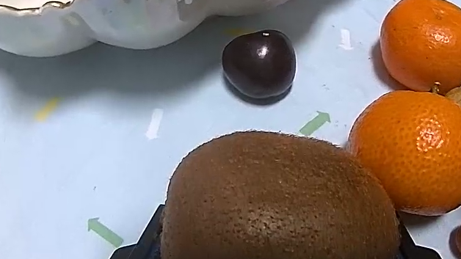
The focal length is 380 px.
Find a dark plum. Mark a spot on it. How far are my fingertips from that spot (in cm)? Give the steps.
Where the fingertips would meet: at (274, 215), depth ≈ 13.1 cm
Dark plum: at (257, 61), depth ≈ 14.2 cm
Forward = object depth − fingertip depth = 14.2 − 13.1 = 1.1 cm
Right of the fingertips ≈ -0.7 cm
Down from the fingertips ≈ -5.6 cm
Total distance = √(forward² + right² + down²) = √(1.1² + (-0.7)² + (-5.6)²) = 5.7 cm
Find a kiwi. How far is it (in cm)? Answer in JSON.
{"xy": [278, 231], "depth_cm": 7.3}
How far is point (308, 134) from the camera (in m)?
0.145
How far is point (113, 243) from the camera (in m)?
0.116
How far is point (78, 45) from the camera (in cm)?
13.4
